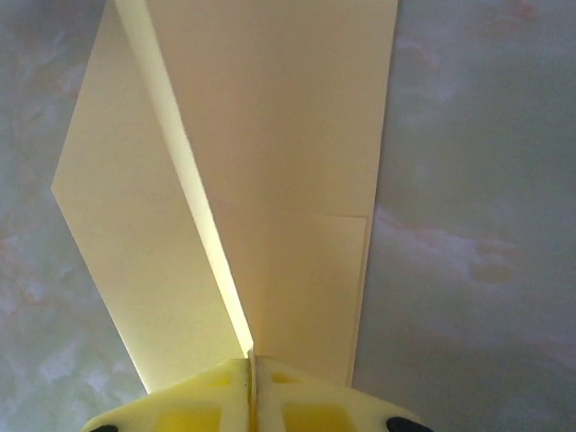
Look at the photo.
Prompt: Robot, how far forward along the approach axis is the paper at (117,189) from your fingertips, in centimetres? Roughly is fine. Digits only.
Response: 5

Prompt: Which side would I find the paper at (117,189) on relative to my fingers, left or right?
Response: left

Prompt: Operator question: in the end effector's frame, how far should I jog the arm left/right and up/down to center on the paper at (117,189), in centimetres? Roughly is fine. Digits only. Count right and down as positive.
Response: [-4, -3]

